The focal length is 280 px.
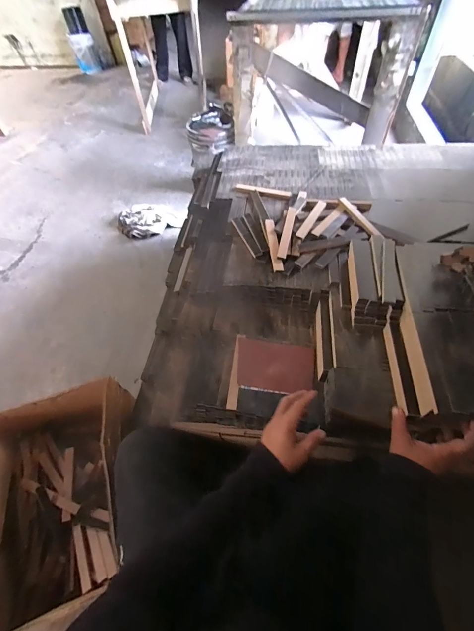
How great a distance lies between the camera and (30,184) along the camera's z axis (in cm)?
226.2

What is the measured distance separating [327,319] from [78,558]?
0.827 m

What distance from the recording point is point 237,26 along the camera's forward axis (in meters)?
1.259

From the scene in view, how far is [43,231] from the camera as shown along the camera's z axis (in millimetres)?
1814

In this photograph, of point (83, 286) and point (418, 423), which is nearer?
point (418, 423)

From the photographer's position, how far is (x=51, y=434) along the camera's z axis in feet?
2.727

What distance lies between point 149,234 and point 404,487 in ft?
5.395

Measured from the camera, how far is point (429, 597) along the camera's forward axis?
0.352 m

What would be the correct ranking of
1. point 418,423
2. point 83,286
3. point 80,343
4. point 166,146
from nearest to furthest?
1. point 418,423
2. point 80,343
3. point 83,286
4. point 166,146

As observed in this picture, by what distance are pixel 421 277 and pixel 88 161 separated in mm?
2683

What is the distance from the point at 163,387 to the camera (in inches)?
29.33

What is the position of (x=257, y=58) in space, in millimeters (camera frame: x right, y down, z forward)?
(97, -1220, 1348)

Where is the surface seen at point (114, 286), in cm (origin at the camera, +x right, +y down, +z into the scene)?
(-62.2, -15.0, 144.9)

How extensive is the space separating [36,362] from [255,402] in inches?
45.34

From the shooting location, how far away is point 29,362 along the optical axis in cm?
126.6

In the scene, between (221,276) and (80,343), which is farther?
(80,343)

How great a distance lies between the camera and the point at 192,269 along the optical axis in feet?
2.586

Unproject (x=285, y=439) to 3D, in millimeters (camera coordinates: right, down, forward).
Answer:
(67, 172, 393)

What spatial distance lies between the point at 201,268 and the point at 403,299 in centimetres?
46.8

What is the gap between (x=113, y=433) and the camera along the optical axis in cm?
73.2

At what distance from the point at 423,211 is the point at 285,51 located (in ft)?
7.130

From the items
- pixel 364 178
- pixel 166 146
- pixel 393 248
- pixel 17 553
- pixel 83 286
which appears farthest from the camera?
pixel 166 146

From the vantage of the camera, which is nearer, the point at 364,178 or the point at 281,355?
the point at 281,355
